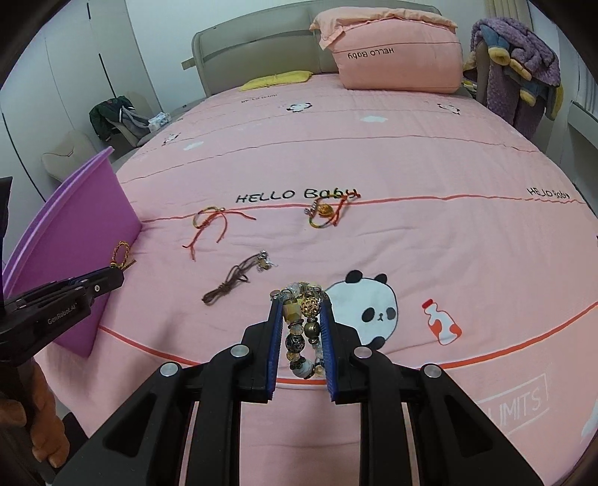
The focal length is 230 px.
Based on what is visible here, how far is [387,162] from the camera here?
38.6 cm

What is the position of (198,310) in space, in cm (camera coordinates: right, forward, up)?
(-11.8, 24.2, -6.3)

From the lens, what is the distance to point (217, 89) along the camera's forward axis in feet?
4.566

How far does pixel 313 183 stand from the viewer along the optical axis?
37.2 cm

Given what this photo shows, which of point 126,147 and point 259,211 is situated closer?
point 259,211

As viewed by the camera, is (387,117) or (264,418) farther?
(387,117)

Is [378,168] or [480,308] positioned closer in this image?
[480,308]

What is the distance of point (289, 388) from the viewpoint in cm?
17.7

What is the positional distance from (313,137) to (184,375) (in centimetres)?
54.6

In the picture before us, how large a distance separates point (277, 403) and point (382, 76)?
1.129 metres

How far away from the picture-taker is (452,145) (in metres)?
0.410

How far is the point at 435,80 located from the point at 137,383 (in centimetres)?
131.8

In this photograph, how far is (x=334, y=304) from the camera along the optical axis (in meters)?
0.230

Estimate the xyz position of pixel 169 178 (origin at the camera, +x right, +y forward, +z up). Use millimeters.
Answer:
(-350, 518, 205)

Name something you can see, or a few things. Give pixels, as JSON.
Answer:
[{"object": "gold bracelet", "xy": [122, 254]}, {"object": "chunky beaded bracelet", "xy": [303, 322]}]

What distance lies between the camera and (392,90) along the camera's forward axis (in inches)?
31.51

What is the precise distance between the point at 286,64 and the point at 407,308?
172.8 cm

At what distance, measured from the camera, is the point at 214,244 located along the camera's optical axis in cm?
31.3
